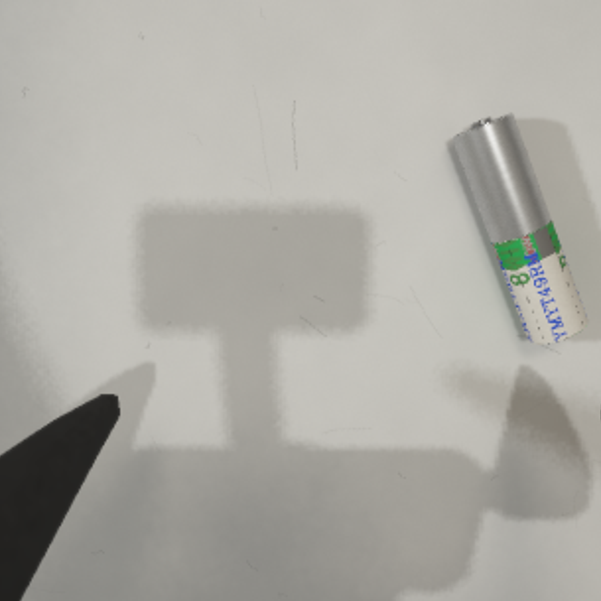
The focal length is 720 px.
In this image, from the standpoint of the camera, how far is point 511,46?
0.20m

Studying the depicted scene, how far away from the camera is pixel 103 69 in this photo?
0.21 m

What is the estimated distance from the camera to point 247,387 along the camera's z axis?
0.753 feet

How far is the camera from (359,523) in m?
0.24

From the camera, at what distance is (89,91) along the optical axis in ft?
0.70

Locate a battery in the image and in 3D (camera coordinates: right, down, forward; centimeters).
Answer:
[521, 229], at (6.1, -2.0, 19.4)

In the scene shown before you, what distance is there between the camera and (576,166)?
206mm

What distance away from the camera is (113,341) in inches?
9.06

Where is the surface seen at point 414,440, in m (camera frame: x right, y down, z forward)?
(0.037, 0.044, 0.228)

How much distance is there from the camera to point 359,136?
21.0 cm
